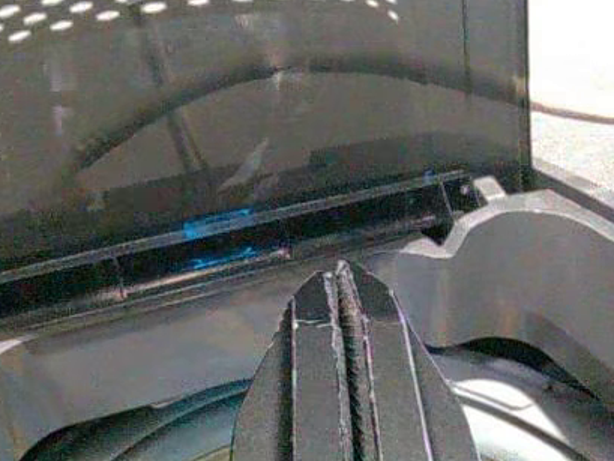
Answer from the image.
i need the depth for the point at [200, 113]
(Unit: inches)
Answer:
12.9
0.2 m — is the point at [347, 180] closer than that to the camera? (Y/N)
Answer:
N
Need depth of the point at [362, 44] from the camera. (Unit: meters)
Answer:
0.342
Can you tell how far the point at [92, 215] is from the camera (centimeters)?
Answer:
32.9
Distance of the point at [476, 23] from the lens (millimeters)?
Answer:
356
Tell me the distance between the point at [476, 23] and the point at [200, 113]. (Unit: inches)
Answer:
6.6
